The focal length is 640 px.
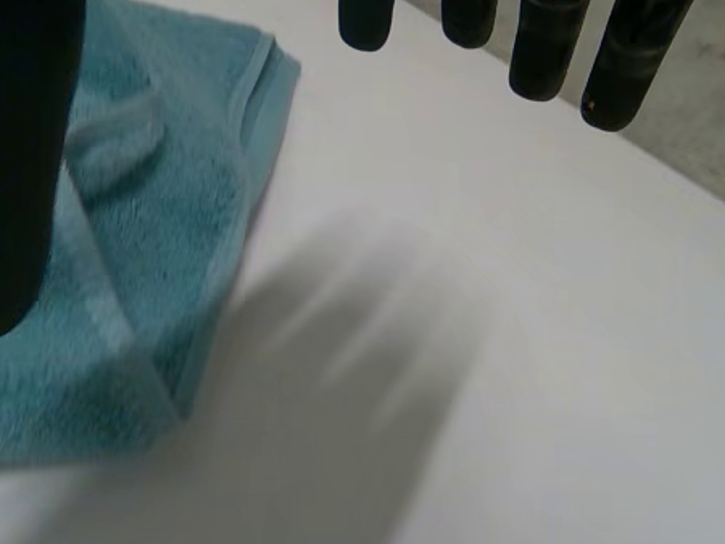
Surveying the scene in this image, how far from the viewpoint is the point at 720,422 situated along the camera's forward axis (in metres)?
0.378

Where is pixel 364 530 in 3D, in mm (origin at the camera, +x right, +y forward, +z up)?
(1, 248, -101)

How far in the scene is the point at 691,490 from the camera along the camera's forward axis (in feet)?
1.071

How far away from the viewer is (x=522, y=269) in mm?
397

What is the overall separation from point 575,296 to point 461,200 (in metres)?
0.095

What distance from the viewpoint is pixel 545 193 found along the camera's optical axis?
476 mm

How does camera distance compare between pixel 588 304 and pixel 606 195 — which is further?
pixel 606 195

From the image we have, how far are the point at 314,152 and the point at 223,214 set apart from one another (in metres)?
0.100

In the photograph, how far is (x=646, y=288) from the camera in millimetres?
450

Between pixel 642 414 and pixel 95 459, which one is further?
pixel 642 414

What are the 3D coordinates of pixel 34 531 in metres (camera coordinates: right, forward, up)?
(-0.106, 0.201, -0.084)

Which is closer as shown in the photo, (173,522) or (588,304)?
(173,522)

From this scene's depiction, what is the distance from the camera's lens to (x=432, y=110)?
1.628 ft

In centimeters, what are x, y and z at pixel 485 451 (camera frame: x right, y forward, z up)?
(5.8, 30.0, -8.4)

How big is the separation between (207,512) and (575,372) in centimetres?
22.4

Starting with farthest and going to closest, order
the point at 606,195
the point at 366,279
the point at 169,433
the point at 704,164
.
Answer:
the point at 704,164 → the point at 606,195 → the point at 366,279 → the point at 169,433

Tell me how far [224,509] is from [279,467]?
28mm

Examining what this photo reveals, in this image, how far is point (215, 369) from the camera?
10.54 inches

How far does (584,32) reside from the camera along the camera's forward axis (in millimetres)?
634

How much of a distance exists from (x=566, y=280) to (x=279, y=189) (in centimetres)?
19.3

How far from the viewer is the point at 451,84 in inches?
21.90

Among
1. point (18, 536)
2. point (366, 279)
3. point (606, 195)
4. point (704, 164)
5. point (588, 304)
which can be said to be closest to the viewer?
point (18, 536)

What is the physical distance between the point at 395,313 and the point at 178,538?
0.156 metres
